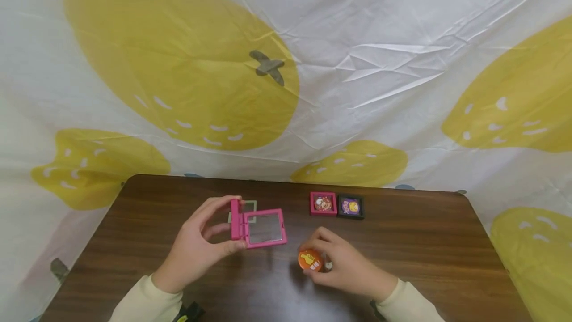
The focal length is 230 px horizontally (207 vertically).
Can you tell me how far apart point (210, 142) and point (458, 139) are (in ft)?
1.722

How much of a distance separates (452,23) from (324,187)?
48.0cm

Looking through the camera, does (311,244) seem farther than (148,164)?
No

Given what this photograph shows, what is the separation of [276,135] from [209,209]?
0.189m

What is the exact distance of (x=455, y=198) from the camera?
2.267 feet

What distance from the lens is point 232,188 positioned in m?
0.695

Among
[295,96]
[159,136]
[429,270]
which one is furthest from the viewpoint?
[429,270]

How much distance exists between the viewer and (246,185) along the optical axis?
70.0cm

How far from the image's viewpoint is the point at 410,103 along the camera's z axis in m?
0.396

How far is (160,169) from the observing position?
62.4 centimetres

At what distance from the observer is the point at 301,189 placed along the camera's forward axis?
2.182ft

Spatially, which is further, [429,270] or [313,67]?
[429,270]

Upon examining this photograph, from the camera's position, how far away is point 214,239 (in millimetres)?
392

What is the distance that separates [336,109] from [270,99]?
0.373 feet

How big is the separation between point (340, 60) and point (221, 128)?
23.7 cm

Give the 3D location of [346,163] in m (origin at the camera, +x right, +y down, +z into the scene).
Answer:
(0.139, 0.005, 0.564)

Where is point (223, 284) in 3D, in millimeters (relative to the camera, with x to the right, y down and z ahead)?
(-144, 292, 497)

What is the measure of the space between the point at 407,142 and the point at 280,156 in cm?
28.0

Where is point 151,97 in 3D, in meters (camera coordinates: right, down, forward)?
(-0.224, -0.116, 0.373)

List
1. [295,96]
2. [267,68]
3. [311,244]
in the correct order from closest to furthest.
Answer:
[267,68]
[295,96]
[311,244]

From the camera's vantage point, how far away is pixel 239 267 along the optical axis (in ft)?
1.691

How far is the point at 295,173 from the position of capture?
607 millimetres
